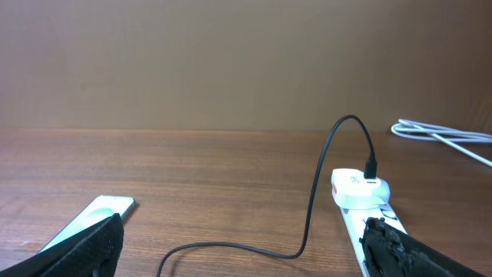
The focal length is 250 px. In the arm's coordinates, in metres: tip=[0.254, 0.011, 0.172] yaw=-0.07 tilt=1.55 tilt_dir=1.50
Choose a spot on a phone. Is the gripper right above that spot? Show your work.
Phone: at (106, 205)
Where the gripper would land: below the image
Gap right in the image ≈ -0.214 m
Gap up in the image ≈ 0.224 m
Image right, in the arm's axes = (cos(yaw), sin(yaw)) = (cos(-0.07), sin(-0.07)) = (0.998, -0.070)
Image up, in the arm's axes = (-sin(yaw), cos(yaw)) = (0.070, 0.998)
Move = gap right × image right + gap up × image up = -0.214 × (0.998, -0.070) + 0.224 × (0.070, 0.998) = (-0.198, 0.239) m
New position = tip + move = (0.254, 0.011) + (-0.198, 0.239) = (0.056, 0.250) m
Distance to move = √((-0.198)² + 0.239²) = 0.310 m
Lined up (within 0.02 m)? 0.310 ≥ 0.02, so no
